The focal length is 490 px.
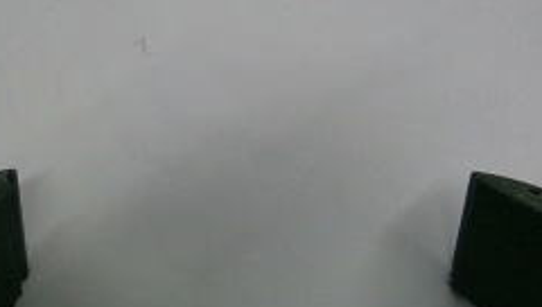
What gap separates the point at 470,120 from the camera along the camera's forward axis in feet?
0.418

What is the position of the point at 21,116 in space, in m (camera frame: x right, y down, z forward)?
(-0.061, -0.009, 0.113)

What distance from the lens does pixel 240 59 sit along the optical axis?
0.421 ft

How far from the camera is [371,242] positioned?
109 millimetres

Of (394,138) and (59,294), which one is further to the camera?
(394,138)

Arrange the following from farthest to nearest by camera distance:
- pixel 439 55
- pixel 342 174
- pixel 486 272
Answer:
pixel 439 55
pixel 342 174
pixel 486 272

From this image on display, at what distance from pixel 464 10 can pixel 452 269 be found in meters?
0.076

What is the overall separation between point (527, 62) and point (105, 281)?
119mm

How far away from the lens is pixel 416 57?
0.444 feet

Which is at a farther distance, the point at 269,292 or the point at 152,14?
the point at 152,14

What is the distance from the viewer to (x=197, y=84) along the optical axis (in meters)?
0.123

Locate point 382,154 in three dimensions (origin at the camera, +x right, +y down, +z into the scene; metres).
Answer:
(0.025, 0.000, 0.120)

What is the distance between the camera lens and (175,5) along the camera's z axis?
135 mm

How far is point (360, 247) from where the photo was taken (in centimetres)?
10.8

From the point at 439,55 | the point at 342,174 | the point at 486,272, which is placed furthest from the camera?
the point at 439,55

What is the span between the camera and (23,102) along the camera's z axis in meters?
0.115

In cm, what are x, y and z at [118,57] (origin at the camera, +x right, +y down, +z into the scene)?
(-4.0, -2.5, 12.5)

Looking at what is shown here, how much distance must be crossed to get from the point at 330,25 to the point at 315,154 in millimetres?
41

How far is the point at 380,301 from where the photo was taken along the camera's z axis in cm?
10.3

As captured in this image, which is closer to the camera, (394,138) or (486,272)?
(486,272)

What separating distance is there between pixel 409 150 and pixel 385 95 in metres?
0.016

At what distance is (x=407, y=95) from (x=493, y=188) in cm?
5.1
